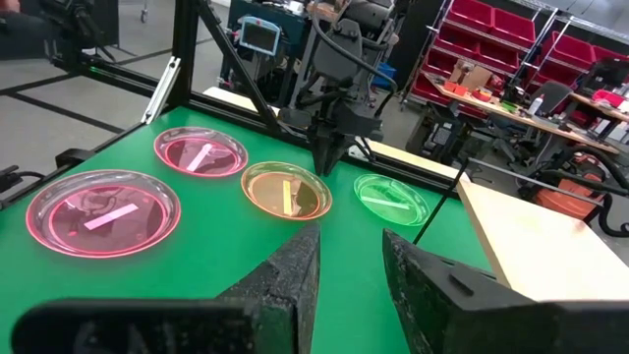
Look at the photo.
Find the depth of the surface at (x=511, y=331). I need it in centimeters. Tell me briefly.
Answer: Along the camera's viewing axis, the surface at (x=511, y=331) is 4.4 cm out.
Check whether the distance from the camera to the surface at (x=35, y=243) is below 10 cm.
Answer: no
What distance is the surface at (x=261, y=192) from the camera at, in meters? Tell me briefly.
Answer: Looking through the camera, the surface at (x=261, y=192) is about 0.519 m away.
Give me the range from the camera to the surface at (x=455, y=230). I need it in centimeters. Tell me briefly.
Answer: The distance between the lens and the surface at (x=455, y=230) is 60.6 cm.
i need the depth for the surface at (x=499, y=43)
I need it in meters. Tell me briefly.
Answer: The estimated depth of the surface at (x=499, y=43) from the camera is 3.623 m.
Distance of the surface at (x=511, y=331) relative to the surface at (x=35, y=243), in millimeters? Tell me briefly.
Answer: The 3D distance between the surface at (x=35, y=243) and the surface at (x=511, y=331) comes to 434 mm.
